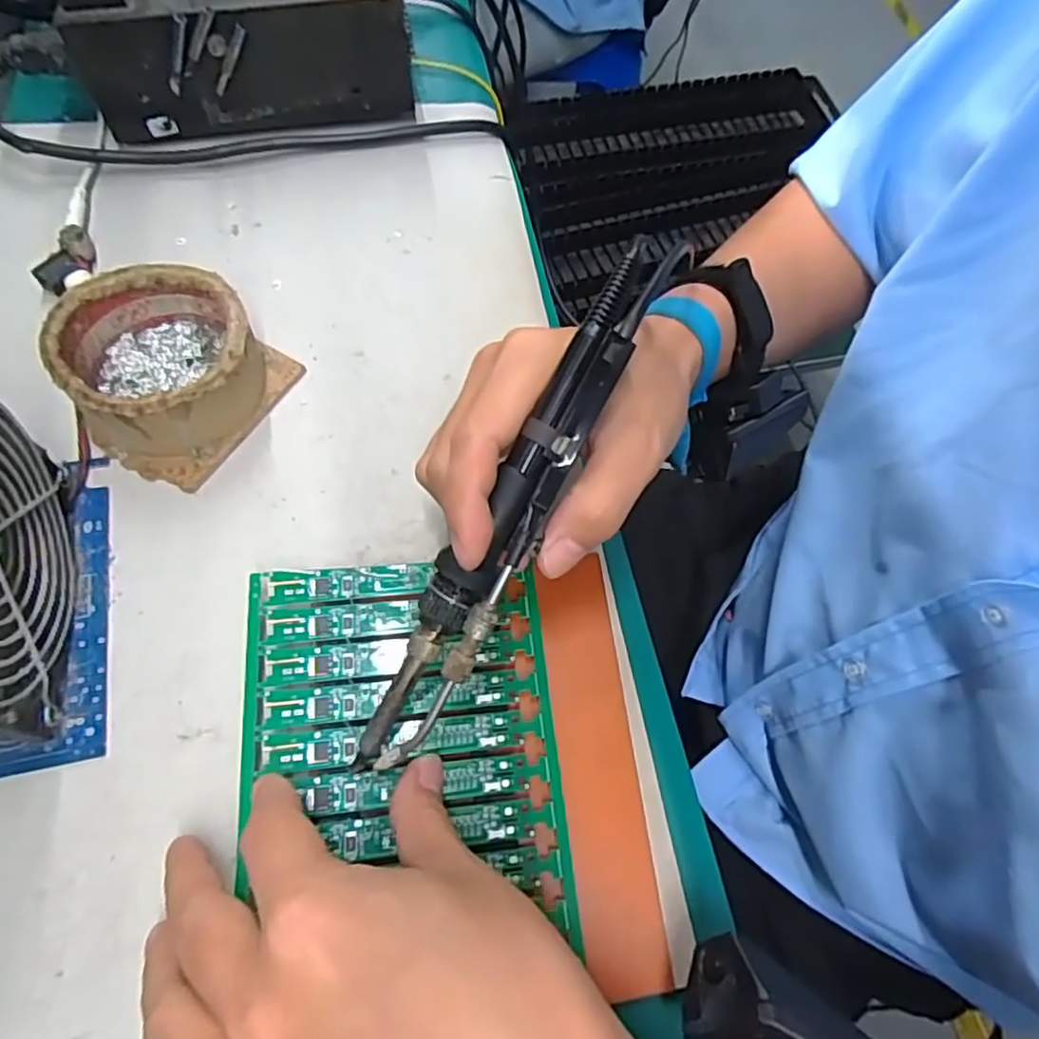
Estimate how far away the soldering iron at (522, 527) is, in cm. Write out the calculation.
Opposite edges: (647, 241), (361, 773)
Actual size parallel to the image plane: about 21.9 cm
Size in the image = sqrt((647 - 361)^2 + (773 - 241)^2) = 604 px
Focal length: about 680 px
Distance from the camera = focal length * actual size / size in the image = 680 * 21.9 / 604 = 24.7 cm
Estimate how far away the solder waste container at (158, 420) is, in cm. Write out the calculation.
Opposite edges: (67, 290), (231, 454)
Actual size parallel to the image plane: about 10.9 cm
Size in the image = sqrt((231 - 67)^2 + (454 - 290)^2) = 232 px
Distance from the camera = focal length * actual size / size in the image = 680 * 10.9 / 232 = 31.9 cm
